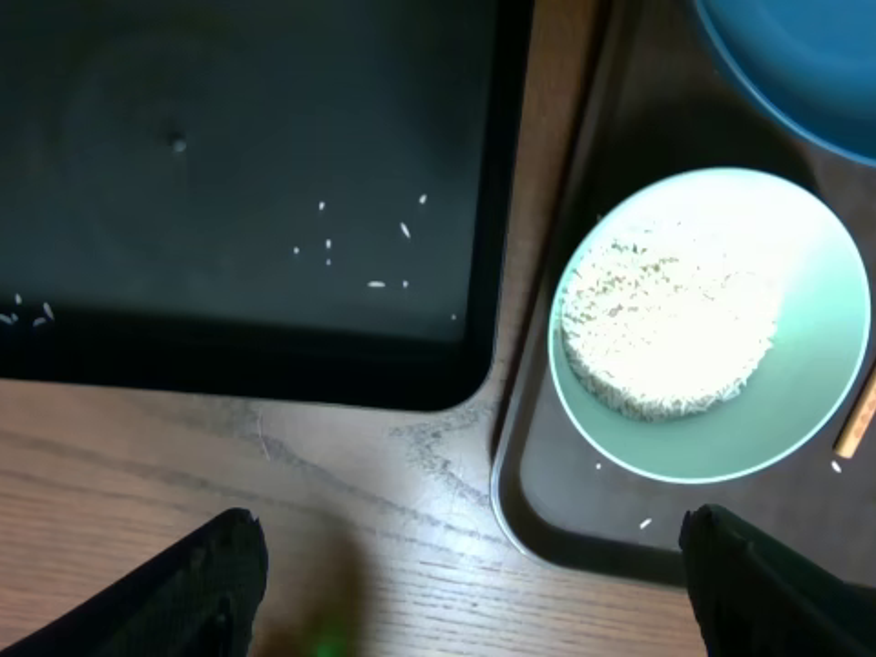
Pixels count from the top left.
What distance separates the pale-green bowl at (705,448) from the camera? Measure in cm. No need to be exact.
approximately 25 cm
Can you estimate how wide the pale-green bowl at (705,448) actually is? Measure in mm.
approximately 120 mm
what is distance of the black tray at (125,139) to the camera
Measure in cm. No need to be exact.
approximately 24 cm
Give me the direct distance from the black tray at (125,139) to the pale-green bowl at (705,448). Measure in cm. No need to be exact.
approximately 27 cm
